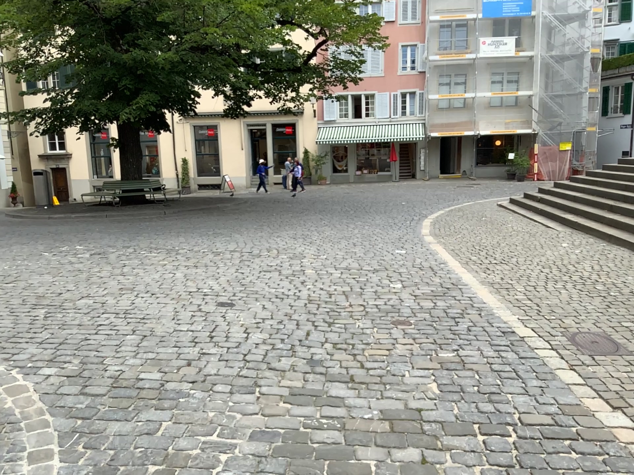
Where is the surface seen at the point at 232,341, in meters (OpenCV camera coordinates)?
(-0.63, 0.82, 4.21)

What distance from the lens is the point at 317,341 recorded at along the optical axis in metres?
4.25

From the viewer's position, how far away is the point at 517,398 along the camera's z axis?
129 inches

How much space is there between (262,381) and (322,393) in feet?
1.39

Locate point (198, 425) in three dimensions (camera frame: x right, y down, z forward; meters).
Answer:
(-0.62, 1.02, 2.89)

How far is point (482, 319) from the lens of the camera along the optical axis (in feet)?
15.8

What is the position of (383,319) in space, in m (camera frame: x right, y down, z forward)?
(0.66, 0.74, 4.84)

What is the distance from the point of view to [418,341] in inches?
168

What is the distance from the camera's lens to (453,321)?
4.77 metres

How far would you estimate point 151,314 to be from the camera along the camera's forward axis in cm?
489

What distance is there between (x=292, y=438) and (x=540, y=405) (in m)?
1.51

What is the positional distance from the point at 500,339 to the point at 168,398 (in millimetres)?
2650

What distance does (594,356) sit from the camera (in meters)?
3.95

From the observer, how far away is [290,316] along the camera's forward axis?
4859 millimetres

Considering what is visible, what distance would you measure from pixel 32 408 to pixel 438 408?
236cm

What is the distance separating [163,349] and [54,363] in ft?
2.45

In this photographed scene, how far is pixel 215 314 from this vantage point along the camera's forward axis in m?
4.90
